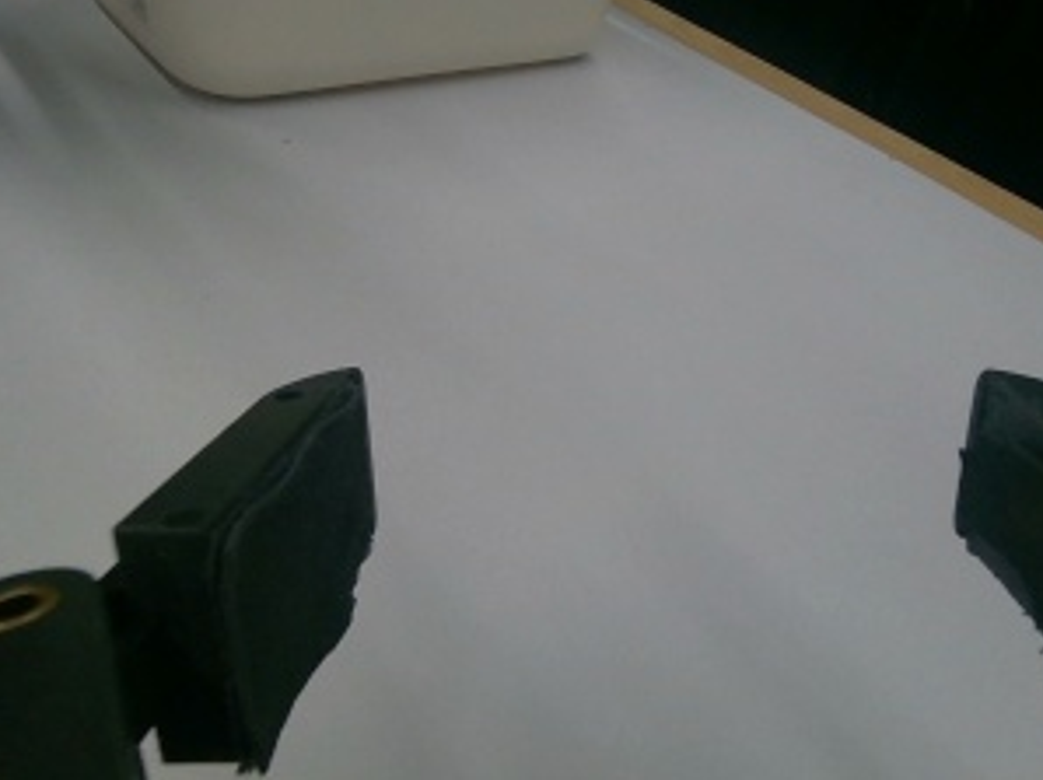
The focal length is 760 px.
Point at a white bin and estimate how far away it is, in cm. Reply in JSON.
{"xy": [264, 19], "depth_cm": 30.9}
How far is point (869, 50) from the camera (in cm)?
145.9
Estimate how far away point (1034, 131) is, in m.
1.481
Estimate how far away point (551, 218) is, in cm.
31.1
